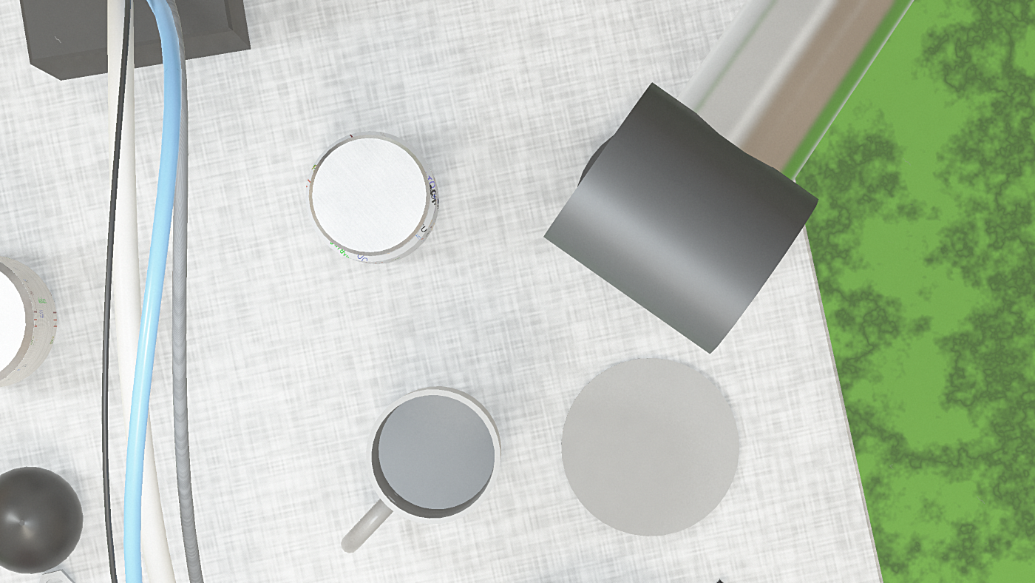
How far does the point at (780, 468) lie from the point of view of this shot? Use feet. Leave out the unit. 7.0
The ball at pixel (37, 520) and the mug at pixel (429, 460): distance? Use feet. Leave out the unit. 0.7
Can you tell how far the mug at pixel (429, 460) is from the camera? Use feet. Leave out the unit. 7.0
